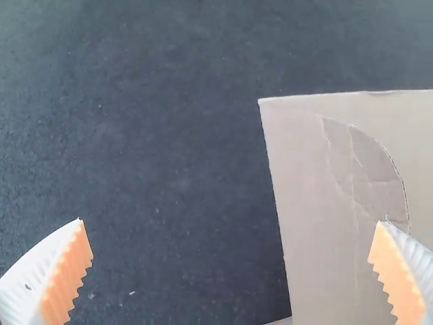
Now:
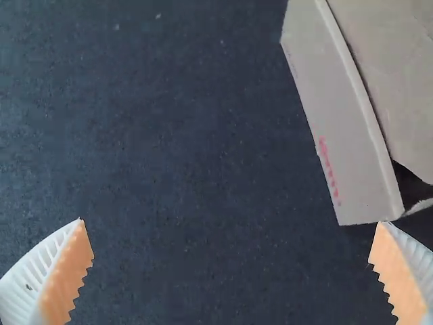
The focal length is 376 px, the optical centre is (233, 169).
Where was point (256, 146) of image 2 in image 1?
out of view
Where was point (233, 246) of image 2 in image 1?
out of view
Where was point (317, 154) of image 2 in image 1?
out of view
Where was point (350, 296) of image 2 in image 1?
out of view
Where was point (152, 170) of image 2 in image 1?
out of view
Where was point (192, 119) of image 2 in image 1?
out of view
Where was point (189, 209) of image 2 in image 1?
out of view
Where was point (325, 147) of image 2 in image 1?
out of view
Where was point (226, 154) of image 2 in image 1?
out of view
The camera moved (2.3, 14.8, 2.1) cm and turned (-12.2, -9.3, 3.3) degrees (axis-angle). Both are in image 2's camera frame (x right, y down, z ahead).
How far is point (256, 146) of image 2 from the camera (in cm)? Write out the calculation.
Match in image 1: out of view, so can't triangulate
Estimated depth ≈ 23.9 cm
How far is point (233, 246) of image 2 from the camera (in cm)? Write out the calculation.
Match in image 1: out of view, so can't triangulate
Estimated depth ≈ 22.9 cm
